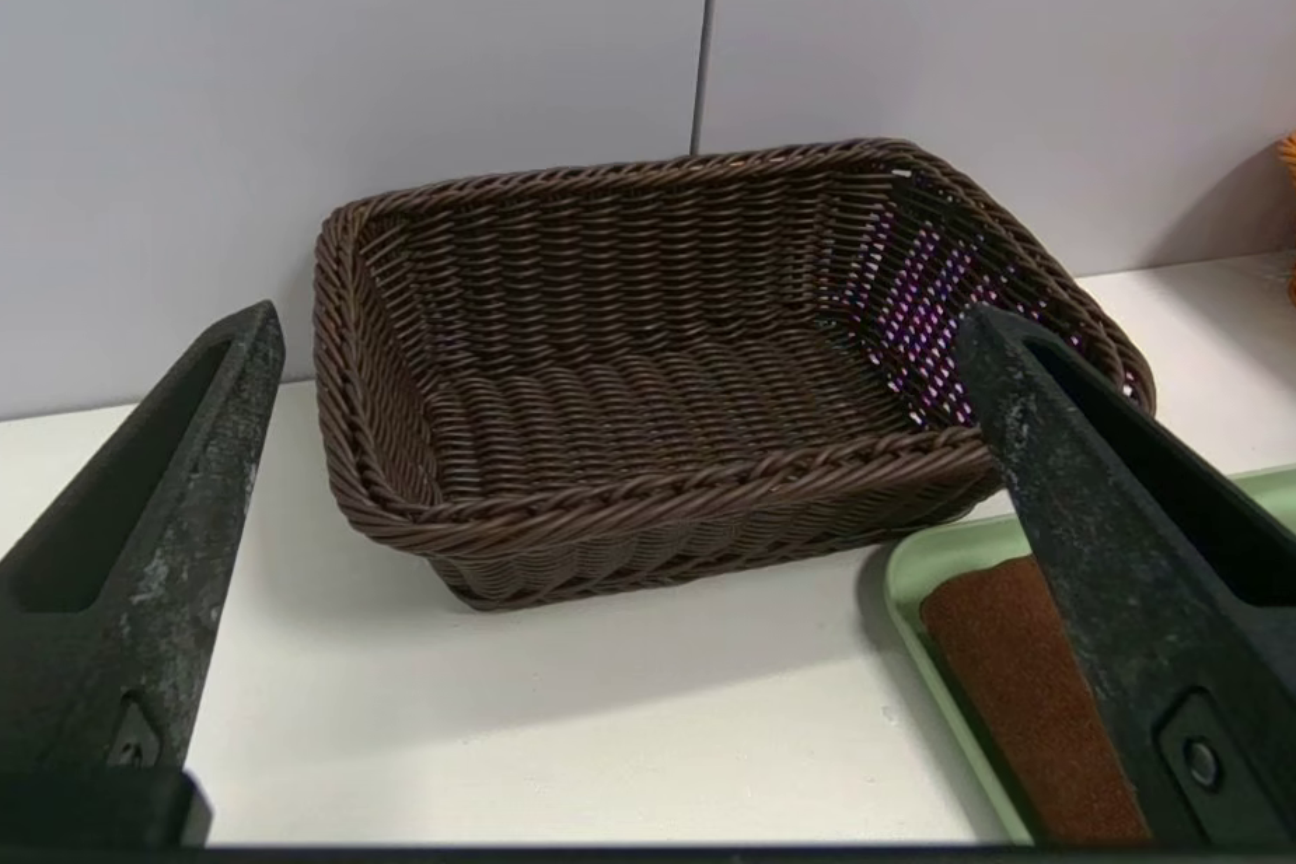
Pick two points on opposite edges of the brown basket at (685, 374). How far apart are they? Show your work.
Actual size ≈ 29.8 cm
Opposite edges: (320, 420), (1094, 298)
Size in the image = sqrt((1094 - 320)^2 + (420 - 298)^2) = 784 px
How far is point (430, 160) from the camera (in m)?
0.412
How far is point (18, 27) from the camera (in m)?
0.345
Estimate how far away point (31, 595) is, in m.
0.075
